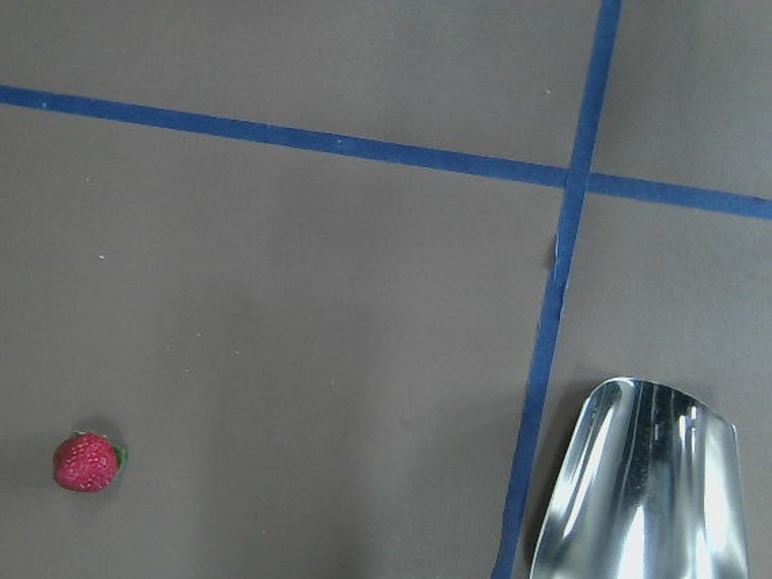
[INFO] estimated width of the strawberry: 0.032 m.
[INFO] Distance (the metal scoop seen at (639, 567), the strawberry seen at (89, 461)): 0.275 m.
[INFO] depth reading for the metal scoop: 0.300 m.
